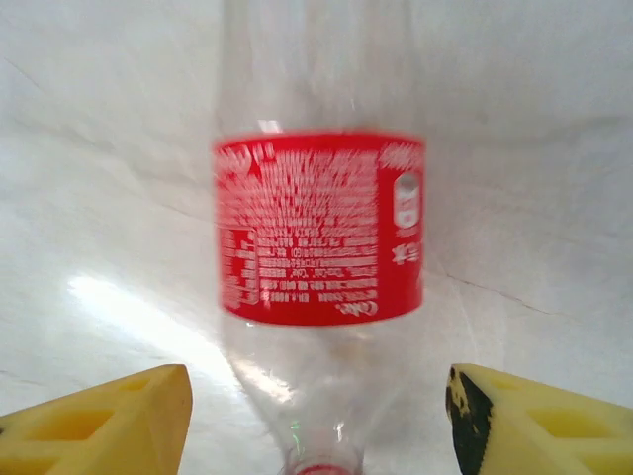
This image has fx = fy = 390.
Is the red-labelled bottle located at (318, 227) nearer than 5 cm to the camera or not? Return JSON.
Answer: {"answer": false}
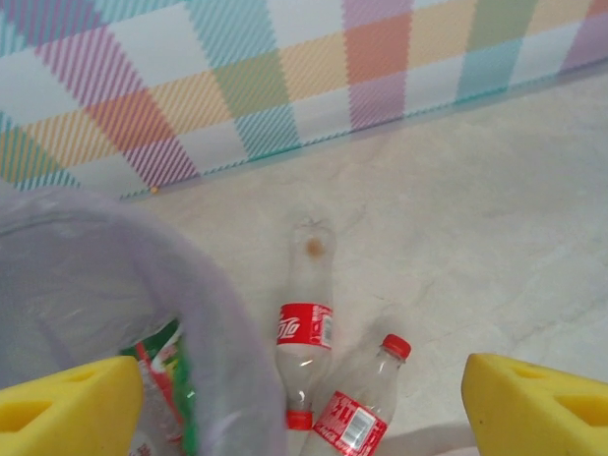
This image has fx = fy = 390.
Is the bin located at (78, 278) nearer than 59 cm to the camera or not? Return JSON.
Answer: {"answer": true}
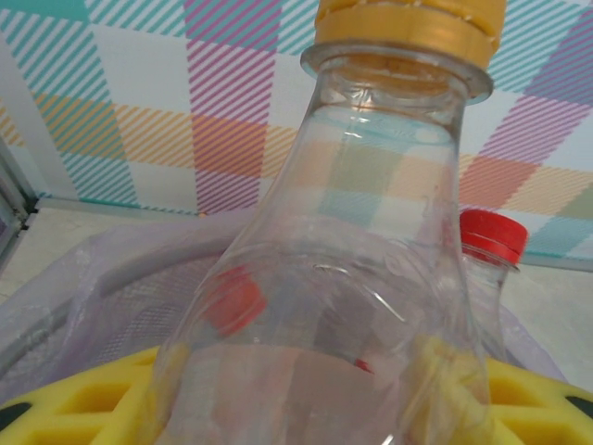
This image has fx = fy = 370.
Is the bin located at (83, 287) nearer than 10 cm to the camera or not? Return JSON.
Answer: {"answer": false}
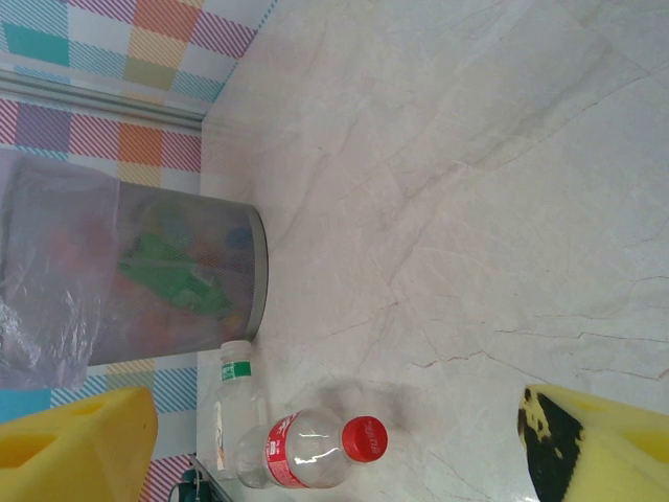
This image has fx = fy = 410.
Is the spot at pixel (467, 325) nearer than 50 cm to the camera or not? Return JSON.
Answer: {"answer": true}
